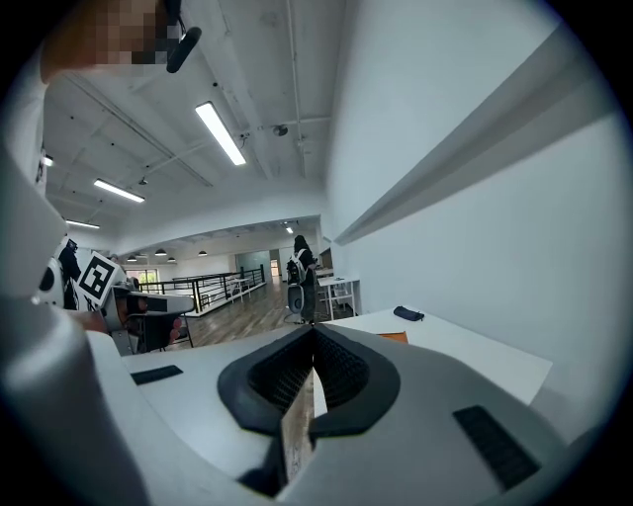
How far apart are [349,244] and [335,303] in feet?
4.973

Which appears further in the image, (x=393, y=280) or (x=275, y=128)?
(x=275, y=128)

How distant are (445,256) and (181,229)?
4710 millimetres

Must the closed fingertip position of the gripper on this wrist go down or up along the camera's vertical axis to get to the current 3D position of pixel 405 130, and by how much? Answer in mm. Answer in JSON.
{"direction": "up", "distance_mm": 640}

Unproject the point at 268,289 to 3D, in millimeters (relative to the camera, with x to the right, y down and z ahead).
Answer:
(-1471, 1166, 4394)

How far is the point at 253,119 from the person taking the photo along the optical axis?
162.2cm

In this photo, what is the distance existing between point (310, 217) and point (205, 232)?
98.92 inches

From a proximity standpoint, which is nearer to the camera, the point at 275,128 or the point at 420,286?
the point at 420,286

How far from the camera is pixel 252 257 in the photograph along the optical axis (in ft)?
14.266

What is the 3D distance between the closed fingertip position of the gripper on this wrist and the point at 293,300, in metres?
2.306

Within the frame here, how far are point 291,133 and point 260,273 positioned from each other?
3.777 meters

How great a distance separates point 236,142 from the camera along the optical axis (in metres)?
1.977

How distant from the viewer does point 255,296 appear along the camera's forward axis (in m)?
4.466

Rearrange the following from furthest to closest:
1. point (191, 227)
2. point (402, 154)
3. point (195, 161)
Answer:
point (191, 227) → point (195, 161) → point (402, 154)

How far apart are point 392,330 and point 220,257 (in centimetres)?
480.0

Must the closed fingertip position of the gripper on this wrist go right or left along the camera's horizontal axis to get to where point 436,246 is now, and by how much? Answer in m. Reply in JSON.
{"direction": "right", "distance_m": 0.659}

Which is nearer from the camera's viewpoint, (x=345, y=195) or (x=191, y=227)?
(x=345, y=195)

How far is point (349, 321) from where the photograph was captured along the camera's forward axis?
76.9cm

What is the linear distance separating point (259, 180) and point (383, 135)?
3.142 metres

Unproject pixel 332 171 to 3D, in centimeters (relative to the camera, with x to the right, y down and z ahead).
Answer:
(25.4, -124.9, 217.5)

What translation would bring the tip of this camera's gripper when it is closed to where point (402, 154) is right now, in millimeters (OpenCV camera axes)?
(445, -549, 523)

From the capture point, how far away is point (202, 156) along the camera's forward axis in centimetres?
218.3

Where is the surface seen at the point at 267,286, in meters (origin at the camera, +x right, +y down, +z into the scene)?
(-1.503, 1.076, 4.402)

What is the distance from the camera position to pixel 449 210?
0.565 metres

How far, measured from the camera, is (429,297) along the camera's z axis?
767 mm

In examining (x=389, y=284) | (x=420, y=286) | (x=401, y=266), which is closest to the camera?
(x=420, y=286)

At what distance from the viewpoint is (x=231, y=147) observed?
65.71 inches
